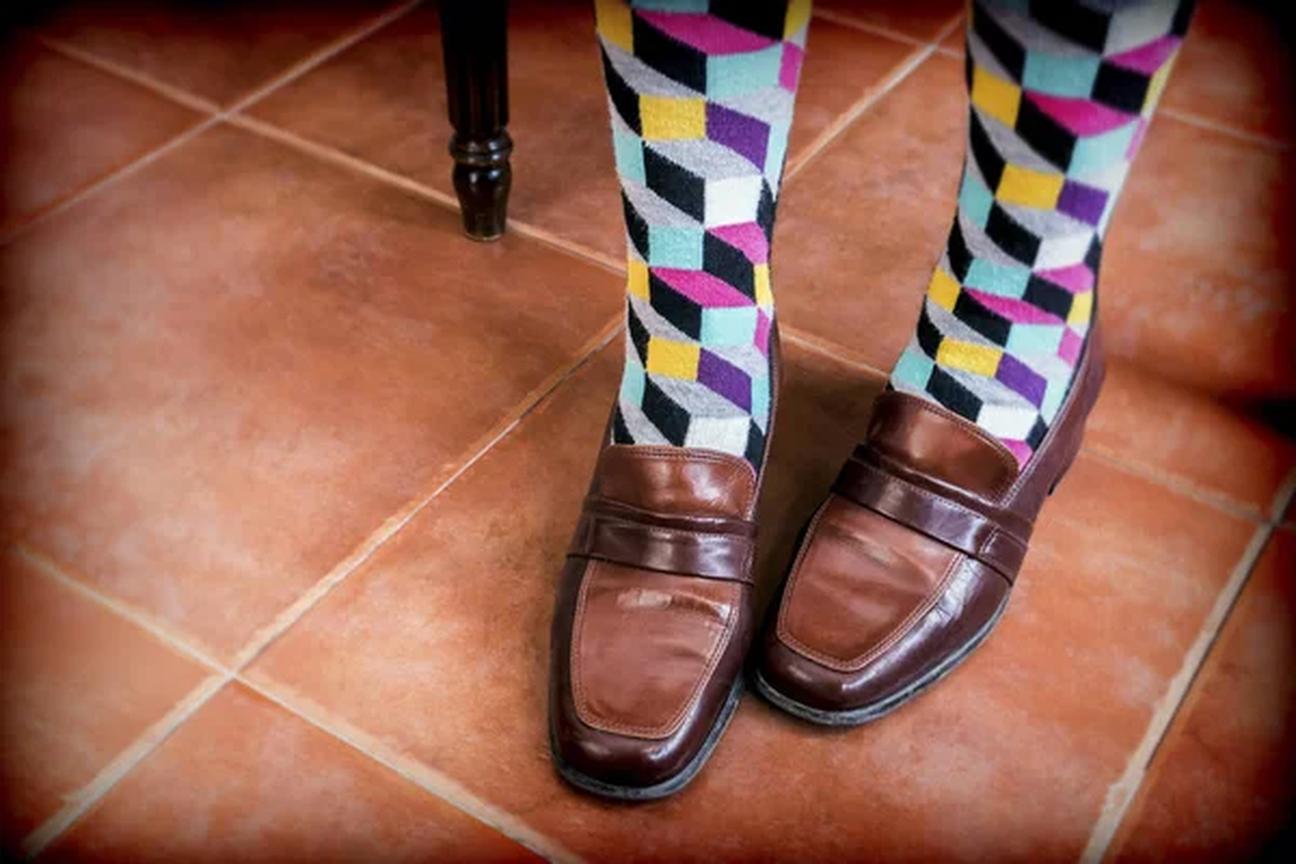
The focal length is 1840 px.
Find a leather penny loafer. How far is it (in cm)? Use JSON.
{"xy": [653, 618], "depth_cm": 93.3}
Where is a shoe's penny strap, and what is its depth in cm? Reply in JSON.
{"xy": [936, 515], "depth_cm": 96.3}
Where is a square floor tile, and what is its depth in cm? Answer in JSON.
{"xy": [770, 772], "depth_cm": 93.4}
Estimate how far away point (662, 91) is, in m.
0.875
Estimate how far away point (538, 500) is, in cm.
107.4
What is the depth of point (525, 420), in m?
1.128
